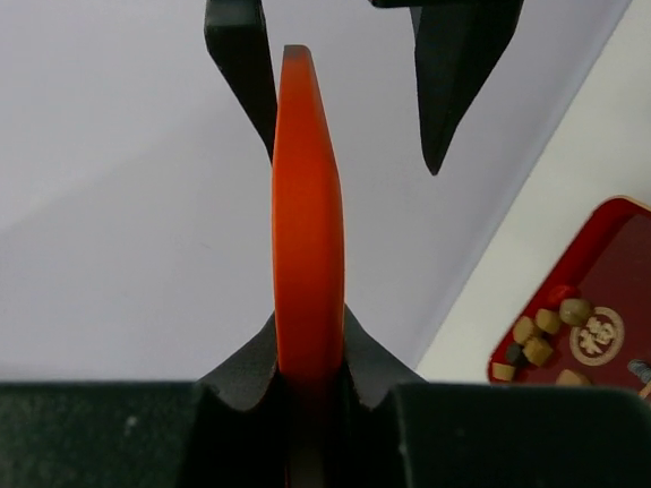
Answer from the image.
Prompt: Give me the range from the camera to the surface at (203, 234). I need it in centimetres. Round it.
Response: 64

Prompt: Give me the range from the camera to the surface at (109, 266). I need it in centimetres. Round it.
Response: 65

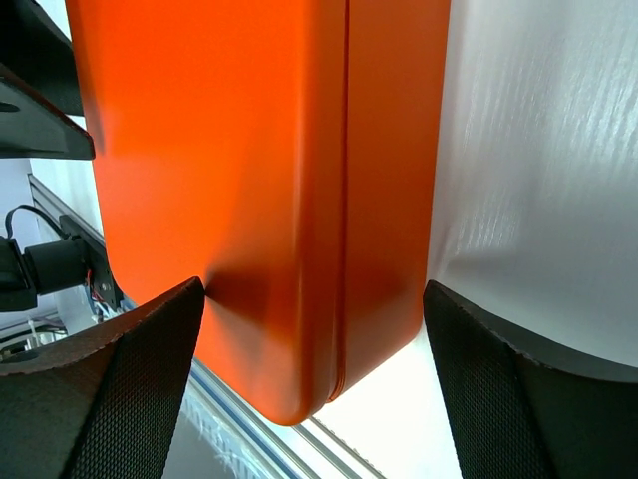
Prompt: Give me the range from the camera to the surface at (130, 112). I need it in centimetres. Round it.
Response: 17

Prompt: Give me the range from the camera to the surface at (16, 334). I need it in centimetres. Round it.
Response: 81

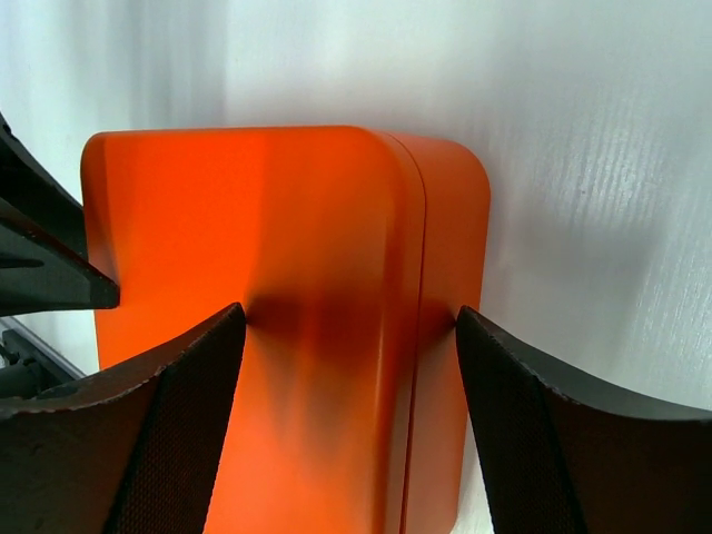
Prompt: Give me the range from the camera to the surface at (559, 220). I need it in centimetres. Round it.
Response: 15

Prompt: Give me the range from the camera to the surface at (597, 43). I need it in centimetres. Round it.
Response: 13

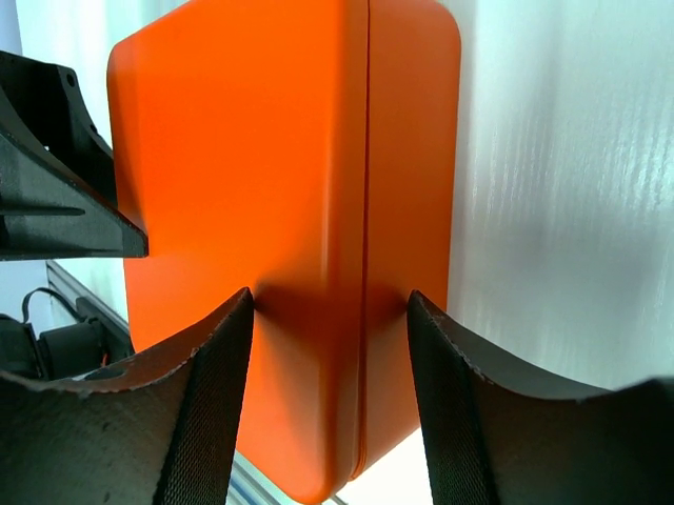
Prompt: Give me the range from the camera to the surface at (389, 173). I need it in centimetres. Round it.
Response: 13

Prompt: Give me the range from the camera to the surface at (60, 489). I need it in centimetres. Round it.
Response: 5

